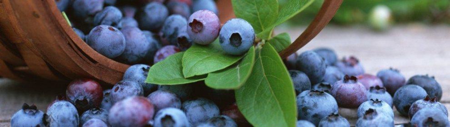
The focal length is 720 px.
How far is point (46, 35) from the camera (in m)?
0.272
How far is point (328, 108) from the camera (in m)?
0.283
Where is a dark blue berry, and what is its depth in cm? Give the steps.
Pixel: (407, 97)
Edge pixels: (395, 107), (421, 87)
Apparent span = √((421 - 395)² + (107 - 87)²) = 33 px
Physical span ≈ 1.4 cm
Depth = focal length × physical span / apparent span = 720 × 1.4 / 33 = 30.5 cm
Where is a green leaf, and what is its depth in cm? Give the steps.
Pixel: (206, 59)
Edge pixels: (182, 63), (242, 55)
Apparent span = √((242 - 182)² + (63 - 55)²) = 61 px
Physical span ≈ 2.4 cm
Depth = focal length × physical span / apparent span = 720 × 2.4 / 61 = 28.3 cm
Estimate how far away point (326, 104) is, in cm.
28.3
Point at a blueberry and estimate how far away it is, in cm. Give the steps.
Pixel: (107, 41)
Edge pixels: (89, 33), (124, 48)
Apparent span = √((124 - 89)² + (48 - 33)²) = 38 px
Physical span ≈ 1.6 cm
Depth = focal length × physical span / apparent span = 720 × 1.6 / 38 = 30.3 cm
